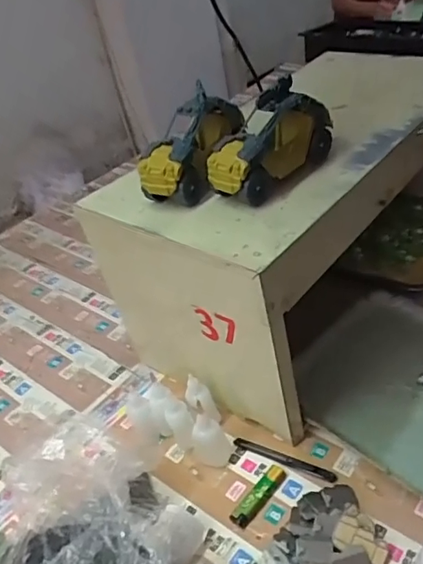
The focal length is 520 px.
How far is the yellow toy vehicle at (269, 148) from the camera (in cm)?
58.2
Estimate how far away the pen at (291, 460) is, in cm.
62.8
